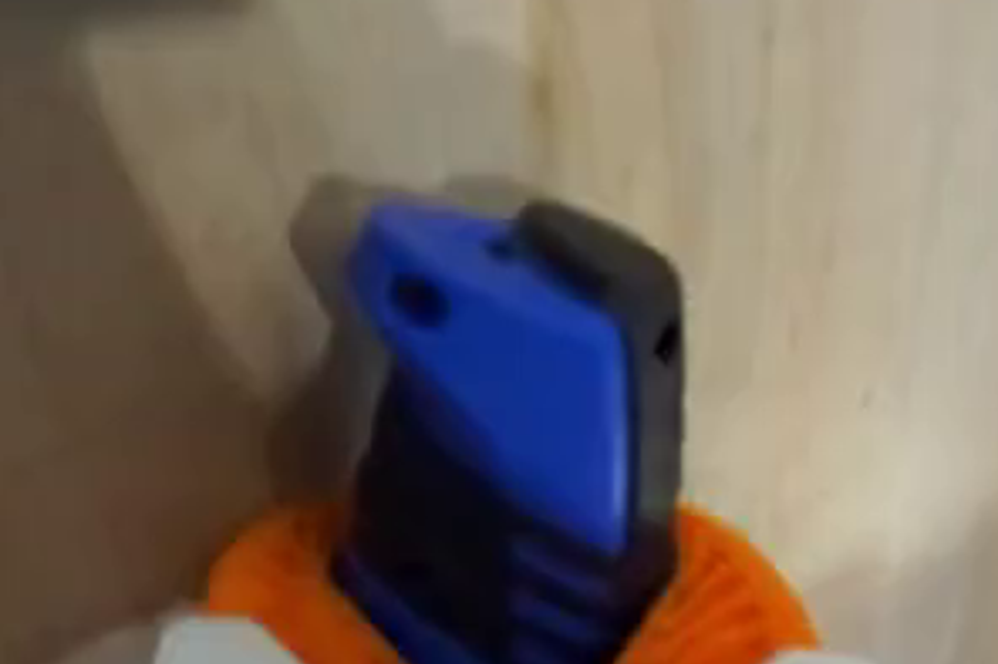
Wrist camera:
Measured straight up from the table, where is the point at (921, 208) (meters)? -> 0.000 meters
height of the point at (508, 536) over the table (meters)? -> 0.057 meters
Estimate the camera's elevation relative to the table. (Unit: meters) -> 0.140 meters
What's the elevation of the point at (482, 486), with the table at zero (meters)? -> 0.054 meters
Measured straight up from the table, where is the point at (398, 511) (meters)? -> 0.044 meters
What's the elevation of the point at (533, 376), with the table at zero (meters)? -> 0.055 meters
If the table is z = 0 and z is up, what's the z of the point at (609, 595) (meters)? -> 0.068 meters
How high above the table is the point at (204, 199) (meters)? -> 0.000 meters
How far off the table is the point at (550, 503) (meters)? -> 0.060 meters
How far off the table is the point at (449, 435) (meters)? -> 0.048 meters
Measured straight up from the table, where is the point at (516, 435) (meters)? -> 0.055 meters
